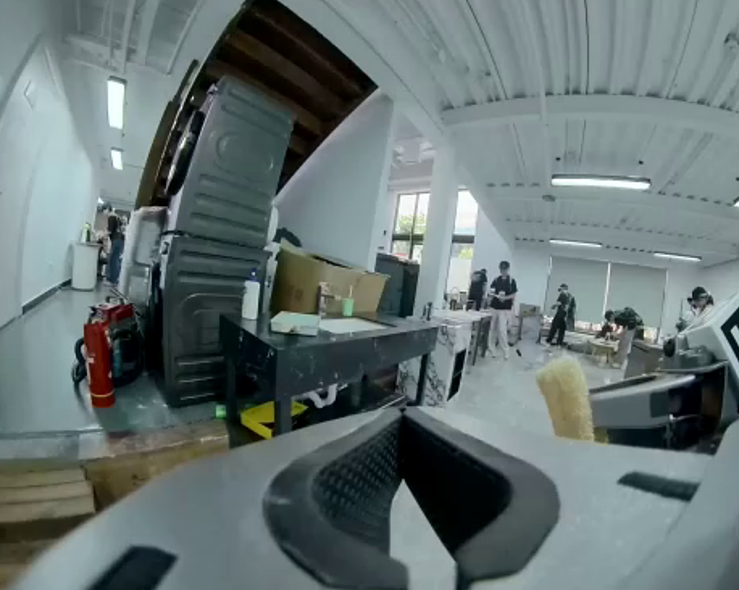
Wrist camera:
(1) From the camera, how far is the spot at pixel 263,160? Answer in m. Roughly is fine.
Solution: 1.2 m
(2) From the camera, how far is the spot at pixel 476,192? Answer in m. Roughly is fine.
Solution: 3.5 m
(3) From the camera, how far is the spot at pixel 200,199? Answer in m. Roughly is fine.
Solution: 1.0 m
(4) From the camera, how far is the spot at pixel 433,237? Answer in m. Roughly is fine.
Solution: 2.5 m
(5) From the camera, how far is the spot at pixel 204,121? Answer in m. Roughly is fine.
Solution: 0.9 m
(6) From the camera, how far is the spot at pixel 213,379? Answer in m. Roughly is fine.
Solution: 1.2 m
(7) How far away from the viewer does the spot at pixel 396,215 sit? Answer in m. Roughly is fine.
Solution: 4.4 m
